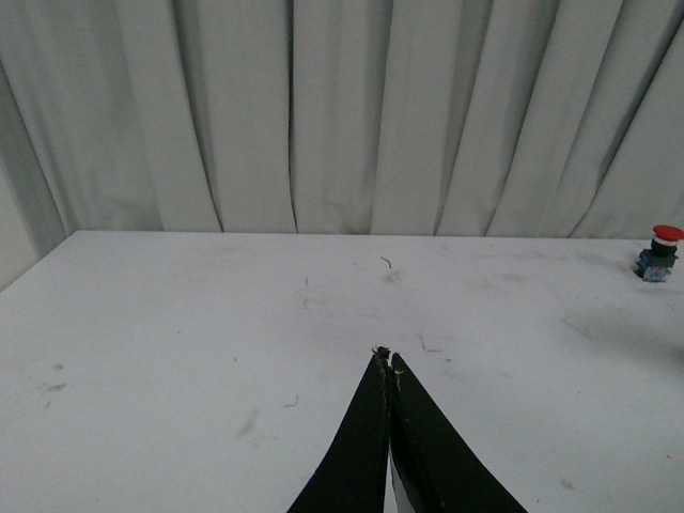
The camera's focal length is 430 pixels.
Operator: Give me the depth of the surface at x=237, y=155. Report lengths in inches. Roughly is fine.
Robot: approximately 24 in
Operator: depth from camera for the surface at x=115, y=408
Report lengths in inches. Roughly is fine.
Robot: approximately 16 in
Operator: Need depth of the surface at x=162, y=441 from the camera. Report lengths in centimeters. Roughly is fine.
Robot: approximately 37 cm
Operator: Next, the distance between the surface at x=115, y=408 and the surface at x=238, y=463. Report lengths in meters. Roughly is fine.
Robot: approximately 0.14 m
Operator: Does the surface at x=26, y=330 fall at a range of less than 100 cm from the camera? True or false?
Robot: true
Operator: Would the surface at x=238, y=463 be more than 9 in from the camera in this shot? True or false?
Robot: true
